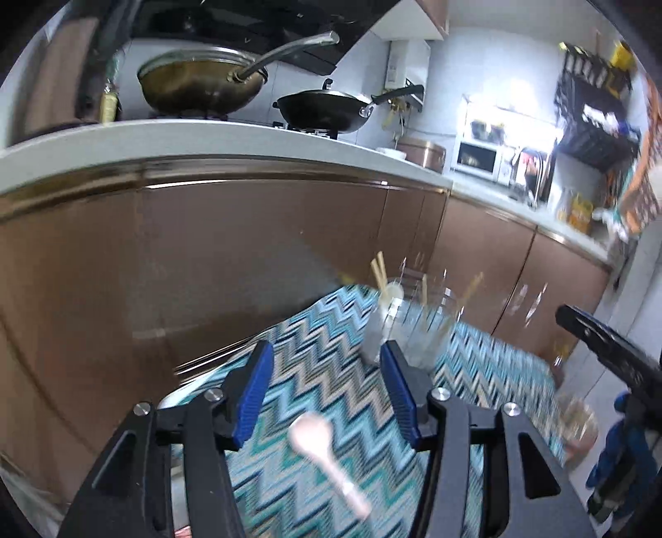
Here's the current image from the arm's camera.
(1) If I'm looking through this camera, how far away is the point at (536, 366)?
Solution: about 42.8 centimeters
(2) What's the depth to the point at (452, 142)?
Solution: about 140.8 centimeters
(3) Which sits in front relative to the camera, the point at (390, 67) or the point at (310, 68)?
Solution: the point at (310, 68)
